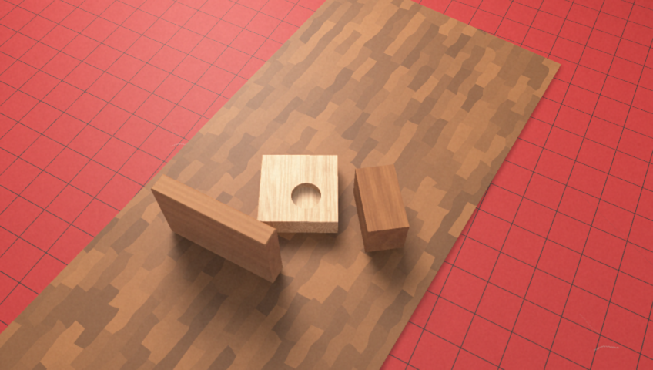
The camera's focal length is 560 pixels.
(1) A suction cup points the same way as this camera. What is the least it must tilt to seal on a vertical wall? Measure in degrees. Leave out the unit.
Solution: 58
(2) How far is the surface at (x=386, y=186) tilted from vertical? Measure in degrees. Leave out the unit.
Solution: 90
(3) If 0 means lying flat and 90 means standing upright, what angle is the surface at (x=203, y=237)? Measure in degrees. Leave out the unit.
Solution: 90
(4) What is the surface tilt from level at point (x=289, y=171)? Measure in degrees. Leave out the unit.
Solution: 0
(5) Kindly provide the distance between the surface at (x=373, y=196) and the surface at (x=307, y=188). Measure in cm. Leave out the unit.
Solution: 6.3
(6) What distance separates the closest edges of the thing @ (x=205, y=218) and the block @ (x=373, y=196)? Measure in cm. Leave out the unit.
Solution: 6.7
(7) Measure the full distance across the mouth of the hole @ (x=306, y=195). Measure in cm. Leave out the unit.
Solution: 2.5
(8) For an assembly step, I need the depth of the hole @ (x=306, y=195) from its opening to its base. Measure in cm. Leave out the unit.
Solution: 0.7
